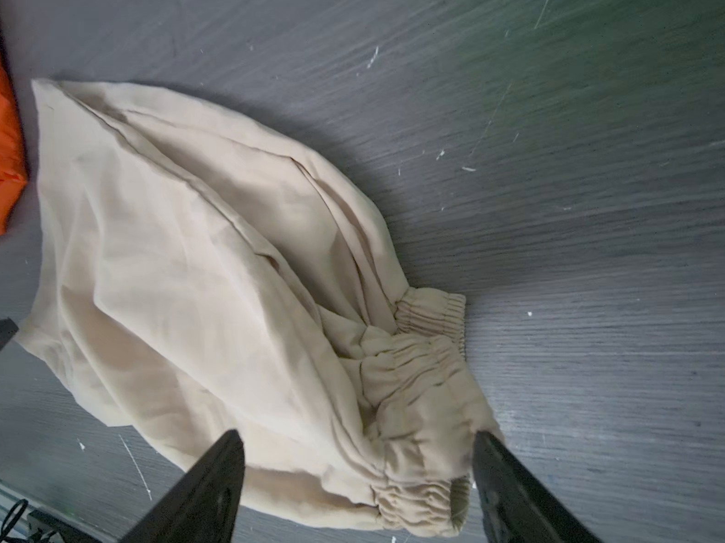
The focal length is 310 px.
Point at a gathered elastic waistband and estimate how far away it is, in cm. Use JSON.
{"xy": [429, 321], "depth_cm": 16.9}
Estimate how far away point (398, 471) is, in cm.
13.1
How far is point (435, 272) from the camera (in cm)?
18.4
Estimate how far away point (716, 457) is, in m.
0.137
